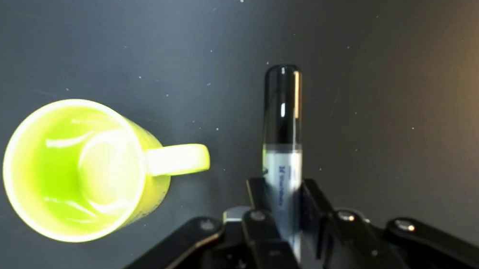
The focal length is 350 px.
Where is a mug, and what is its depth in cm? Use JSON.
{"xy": [74, 175], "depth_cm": 29.1}
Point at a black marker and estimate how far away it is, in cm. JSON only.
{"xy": [282, 112], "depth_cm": 16.1}
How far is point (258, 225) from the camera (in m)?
0.123
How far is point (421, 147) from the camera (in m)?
0.302
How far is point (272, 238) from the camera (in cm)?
11.3
